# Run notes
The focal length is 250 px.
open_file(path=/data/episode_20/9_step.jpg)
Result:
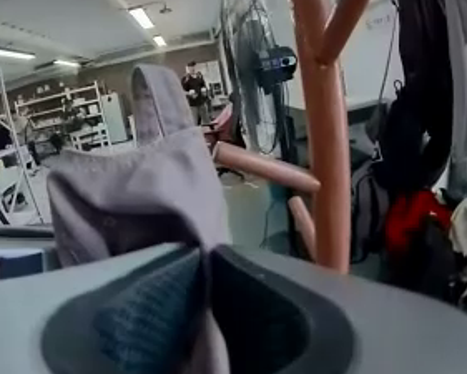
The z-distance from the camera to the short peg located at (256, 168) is 0.19 meters.
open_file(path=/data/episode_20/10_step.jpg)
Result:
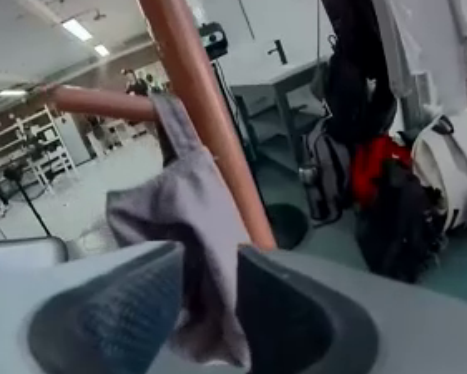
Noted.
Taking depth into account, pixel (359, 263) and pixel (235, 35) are 1.92 meters apart.
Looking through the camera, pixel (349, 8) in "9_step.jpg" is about 0.11 meters away.
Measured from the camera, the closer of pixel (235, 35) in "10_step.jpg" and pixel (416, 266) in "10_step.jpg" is pixel (416, 266) in "10_step.jpg".
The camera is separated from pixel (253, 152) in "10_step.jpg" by 1.97 meters.
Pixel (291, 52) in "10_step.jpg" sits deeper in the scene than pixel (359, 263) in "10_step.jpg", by 0.45 meters.
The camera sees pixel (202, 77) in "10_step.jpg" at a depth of 0.15 meters.
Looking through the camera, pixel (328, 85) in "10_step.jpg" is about 1.07 meters away.
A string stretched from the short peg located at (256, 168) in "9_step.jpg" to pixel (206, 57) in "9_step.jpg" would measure 4.21 meters.
